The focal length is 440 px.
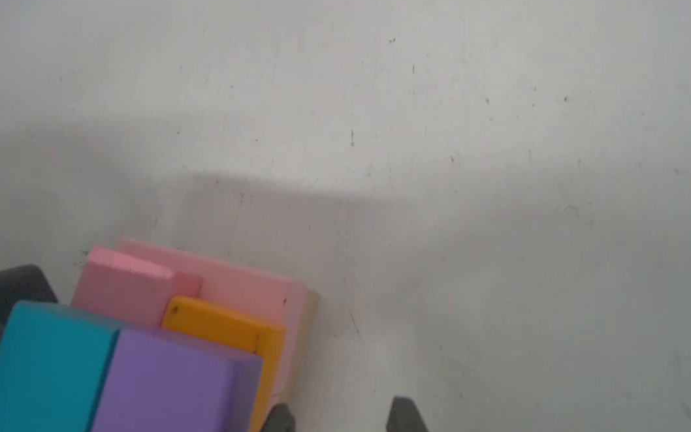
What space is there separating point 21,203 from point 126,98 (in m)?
0.060

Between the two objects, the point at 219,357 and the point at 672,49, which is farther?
the point at 672,49

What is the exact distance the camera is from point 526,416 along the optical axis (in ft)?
0.417

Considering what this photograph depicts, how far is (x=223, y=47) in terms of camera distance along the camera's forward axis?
16.9 centimetres

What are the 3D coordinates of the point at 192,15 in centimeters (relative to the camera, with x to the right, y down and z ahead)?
(-6.6, -8.1, 17.6)

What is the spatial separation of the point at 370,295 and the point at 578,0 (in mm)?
116

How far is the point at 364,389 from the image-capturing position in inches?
5.31

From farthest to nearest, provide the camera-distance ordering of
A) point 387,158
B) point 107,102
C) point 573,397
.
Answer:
1. point 107,102
2. point 387,158
3. point 573,397

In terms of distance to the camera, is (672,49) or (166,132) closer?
(672,49)

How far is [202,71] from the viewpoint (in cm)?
16.8

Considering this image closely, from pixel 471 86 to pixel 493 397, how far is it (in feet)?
0.294

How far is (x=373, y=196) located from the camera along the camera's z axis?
5.73 inches

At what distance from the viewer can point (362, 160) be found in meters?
0.149

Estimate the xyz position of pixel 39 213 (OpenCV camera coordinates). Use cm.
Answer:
(-12.5, -0.1, 16.7)

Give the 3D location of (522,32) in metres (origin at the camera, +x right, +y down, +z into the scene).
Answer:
(0.060, -0.059, 0.149)

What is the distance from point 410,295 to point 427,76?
2.76 inches

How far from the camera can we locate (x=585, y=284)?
131mm

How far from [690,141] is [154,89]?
0.603ft

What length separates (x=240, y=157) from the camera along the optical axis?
156 mm

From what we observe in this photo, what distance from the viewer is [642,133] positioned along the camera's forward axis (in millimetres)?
137

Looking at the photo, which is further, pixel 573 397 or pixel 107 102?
pixel 107 102

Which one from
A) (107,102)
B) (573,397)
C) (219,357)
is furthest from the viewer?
(107,102)

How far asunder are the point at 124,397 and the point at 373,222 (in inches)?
3.33
